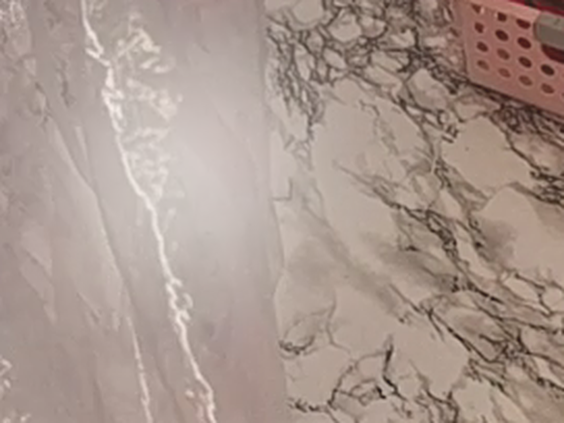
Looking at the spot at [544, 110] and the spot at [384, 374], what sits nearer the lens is the spot at [384, 374].
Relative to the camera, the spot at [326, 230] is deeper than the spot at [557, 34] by 63mm.
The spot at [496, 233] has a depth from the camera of 376mm.
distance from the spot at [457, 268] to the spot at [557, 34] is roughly 134mm
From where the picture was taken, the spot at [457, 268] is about 371mm away.
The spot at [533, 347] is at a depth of 331mm.
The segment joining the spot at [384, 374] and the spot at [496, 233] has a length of 100mm.
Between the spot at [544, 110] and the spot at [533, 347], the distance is 160mm.
